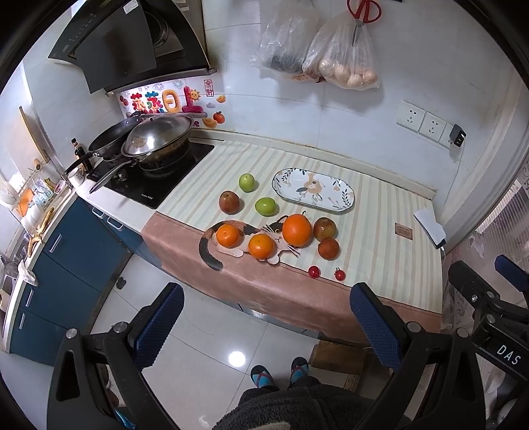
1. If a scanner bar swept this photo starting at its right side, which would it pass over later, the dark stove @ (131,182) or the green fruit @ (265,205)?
The dark stove
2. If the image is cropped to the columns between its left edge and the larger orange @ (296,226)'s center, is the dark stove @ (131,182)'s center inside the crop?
Yes
